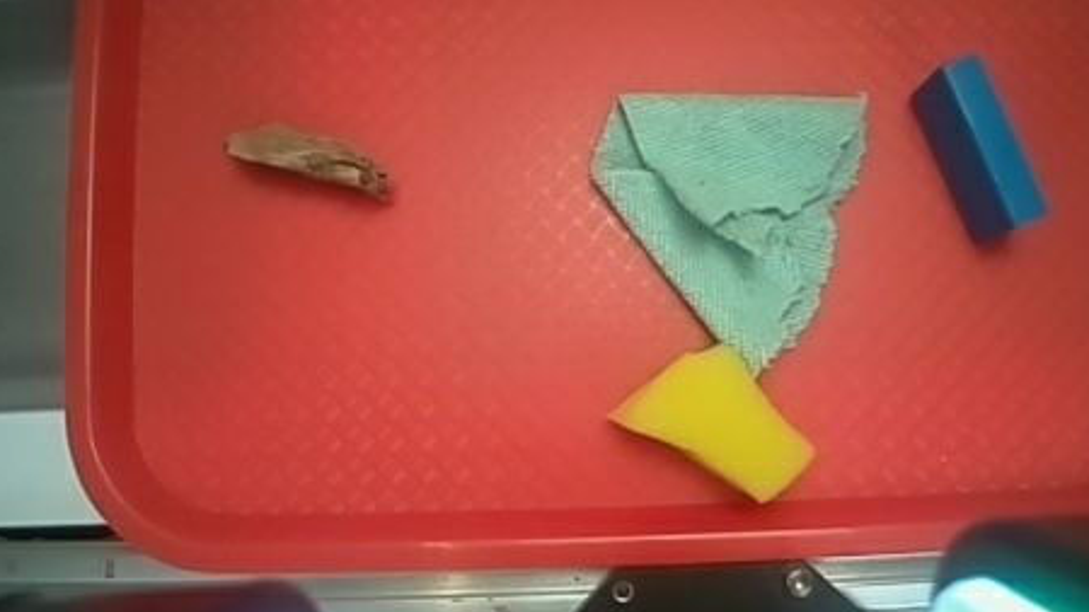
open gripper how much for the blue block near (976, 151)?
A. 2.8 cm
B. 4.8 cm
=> A.
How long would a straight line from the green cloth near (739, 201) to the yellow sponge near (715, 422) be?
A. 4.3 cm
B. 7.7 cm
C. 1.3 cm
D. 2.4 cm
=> B.
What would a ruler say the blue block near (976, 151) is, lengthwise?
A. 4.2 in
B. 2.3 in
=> B.
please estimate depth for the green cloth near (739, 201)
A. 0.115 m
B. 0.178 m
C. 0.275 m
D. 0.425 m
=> C.
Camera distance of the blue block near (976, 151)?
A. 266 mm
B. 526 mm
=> A.
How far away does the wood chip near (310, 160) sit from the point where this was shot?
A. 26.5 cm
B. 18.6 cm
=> A.
